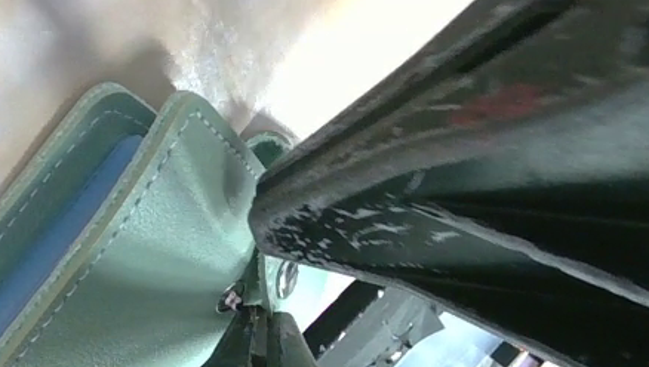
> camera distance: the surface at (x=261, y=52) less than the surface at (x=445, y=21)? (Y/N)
Y.
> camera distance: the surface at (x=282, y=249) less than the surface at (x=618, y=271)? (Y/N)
N.
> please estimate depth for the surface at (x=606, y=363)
9.8 cm.
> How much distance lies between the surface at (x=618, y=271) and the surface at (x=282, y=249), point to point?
5.6 cm.
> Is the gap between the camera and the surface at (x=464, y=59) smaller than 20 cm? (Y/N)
Y.
